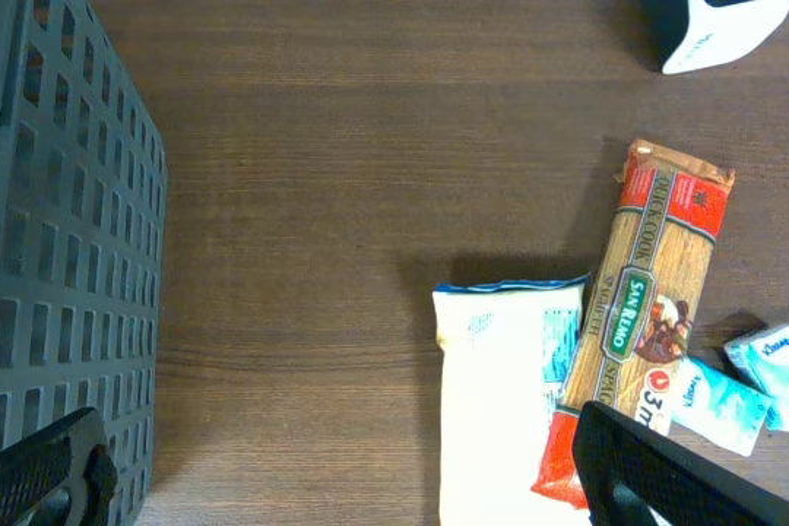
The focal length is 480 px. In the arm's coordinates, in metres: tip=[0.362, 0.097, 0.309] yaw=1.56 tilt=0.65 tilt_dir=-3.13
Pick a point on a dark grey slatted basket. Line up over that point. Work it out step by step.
Dark grey slatted basket: at (41, 126)
Going straight down, the gripper lands at: (349, 374)
Offset right in the picture ≈ -0.127 m
Offset up in the picture ≈ 0.108 m
Picture right, in the arm's axes = (cos(yaw), sin(yaw)) = (cos(1.56), sin(1.56)) = (0.011, 1.000)
Picture up, in the arm's axes = (-sin(yaw), cos(yaw)) = (-1.000, 0.011)
Move = offset right · picture right + offset up · picture up = -0.127 · (0.011, 1.000) + 0.108 · (-1.000, 0.011) = (-0.109, -0.126) m
Target = tip + move = (0.362, 0.097) + (-0.109, -0.126) = (0.253, -0.029) m
Distance to move = √((-0.109)² + (-0.126)²) = 0.167 m
Lined up already (within 0.02 m)? 0.167 ≥ 0.02, so no
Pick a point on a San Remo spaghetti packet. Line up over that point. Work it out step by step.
San Remo spaghetti packet: at (674, 192)
Going straight down, the gripper lands at: (349, 374)
Offset right in the picture ≈ 0.275 m
Offset up in the picture ≈ 0.153 m
Picture right, in the arm's axes = (cos(yaw), sin(yaw)) = (cos(1.56), sin(1.56)) = (0.011, 1.000)
Picture up, in the arm's axes = (-sin(yaw), cos(yaw)) = (-1.000, 0.011)
Move = offset right · picture right + offset up · picture up = 0.275 · (0.011, 1.000) + 0.153 · (-1.000, 0.011) = (-0.150, 0.277) m
Target = tip + move = (0.362, 0.097) + (-0.150, 0.277) = (0.212, 0.374) m
Distance to move = √((-0.150)² + 0.277²) = 0.315 m
Lined up already (within 0.02 m)? 0.315 ≥ 0.02, so no
